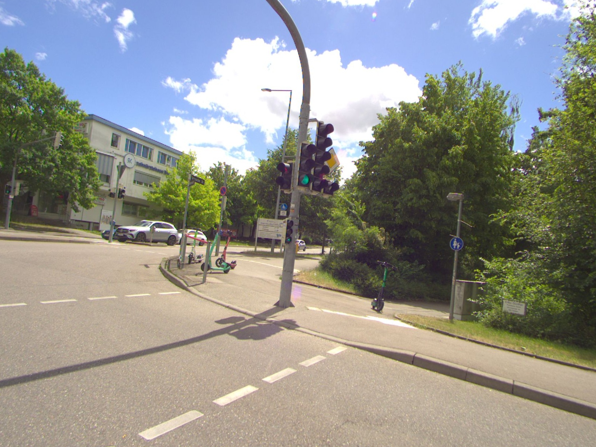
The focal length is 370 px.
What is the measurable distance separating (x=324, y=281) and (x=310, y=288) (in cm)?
261

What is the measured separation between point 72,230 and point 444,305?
30688 millimetres

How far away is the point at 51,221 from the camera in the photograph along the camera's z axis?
34.0m

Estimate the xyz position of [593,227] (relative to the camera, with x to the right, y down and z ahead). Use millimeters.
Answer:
(8025, 115, 9945)

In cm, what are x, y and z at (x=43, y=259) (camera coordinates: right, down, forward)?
(-705, 98, 1041)

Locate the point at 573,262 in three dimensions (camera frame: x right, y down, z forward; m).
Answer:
(7.11, 0.97, 9.42)

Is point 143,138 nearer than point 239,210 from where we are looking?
Yes

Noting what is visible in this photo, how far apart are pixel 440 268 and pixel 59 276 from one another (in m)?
25.3

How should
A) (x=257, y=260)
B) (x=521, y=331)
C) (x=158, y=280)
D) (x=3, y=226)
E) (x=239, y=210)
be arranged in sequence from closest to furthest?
(x=158, y=280)
(x=521, y=331)
(x=257, y=260)
(x=3, y=226)
(x=239, y=210)

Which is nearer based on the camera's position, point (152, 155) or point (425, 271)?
point (425, 271)

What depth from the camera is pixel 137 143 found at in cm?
4133

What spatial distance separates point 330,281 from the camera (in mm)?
15691

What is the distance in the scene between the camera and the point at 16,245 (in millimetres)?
13213

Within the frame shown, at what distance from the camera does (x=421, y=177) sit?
71.4 ft

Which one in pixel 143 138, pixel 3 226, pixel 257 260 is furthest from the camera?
pixel 143 138

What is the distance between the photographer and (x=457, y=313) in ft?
40.7

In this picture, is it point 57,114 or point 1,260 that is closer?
point 1,260

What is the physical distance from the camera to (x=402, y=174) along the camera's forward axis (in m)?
21.7

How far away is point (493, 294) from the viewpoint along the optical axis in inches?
466

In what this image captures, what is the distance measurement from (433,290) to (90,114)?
34.2m

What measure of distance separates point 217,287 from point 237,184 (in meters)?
46.2

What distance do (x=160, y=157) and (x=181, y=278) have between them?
38.9m

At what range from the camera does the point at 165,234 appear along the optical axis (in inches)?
1051
